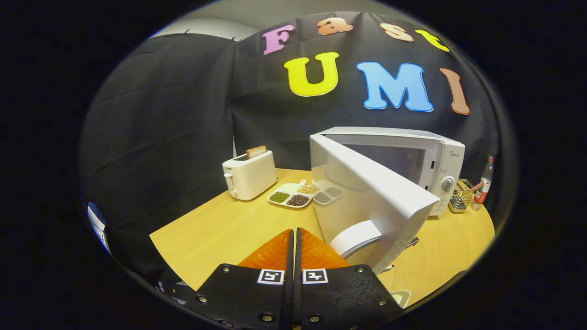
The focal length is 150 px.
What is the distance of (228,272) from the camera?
0.061 meters

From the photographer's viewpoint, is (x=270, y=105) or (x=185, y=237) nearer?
(x=185, y=237)

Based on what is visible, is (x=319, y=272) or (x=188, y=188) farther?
(x=188, y=188)

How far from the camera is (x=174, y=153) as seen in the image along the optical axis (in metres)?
0.582

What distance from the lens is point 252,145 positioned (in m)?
0.887

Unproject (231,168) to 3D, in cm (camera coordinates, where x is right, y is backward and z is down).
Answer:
(-21.7, -46.1, -0.8)

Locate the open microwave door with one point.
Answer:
(367, 197)

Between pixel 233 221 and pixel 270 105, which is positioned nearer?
pixel 233 221

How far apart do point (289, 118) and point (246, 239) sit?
2.210ft

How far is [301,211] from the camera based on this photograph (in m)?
0.443

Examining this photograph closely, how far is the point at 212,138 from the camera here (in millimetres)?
767

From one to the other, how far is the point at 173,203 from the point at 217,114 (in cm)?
65.2

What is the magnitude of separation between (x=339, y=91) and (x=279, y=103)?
13.02 inches

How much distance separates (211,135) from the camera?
0.758m

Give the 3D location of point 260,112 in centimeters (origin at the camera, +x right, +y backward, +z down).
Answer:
(-21.5, -78.9, -38.8)

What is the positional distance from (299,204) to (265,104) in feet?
2.146

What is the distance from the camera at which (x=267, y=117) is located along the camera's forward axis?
790mm

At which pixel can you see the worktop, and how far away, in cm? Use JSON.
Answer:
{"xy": [220, 229], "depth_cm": 36.7}

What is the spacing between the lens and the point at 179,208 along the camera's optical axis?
0.631 m

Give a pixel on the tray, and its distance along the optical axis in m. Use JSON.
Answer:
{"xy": [293, 195], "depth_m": 0.539}
